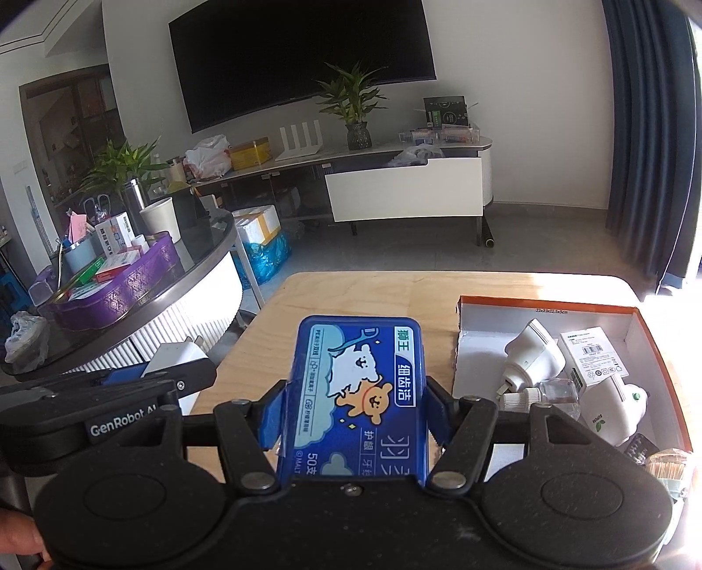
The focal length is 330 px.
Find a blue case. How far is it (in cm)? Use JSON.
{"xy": [354, 412], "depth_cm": 10.8}
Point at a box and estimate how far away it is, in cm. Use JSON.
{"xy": [254, 153], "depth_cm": 144.5}
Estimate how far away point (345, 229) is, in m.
1.667
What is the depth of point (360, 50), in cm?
112.2
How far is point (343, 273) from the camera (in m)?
0.537
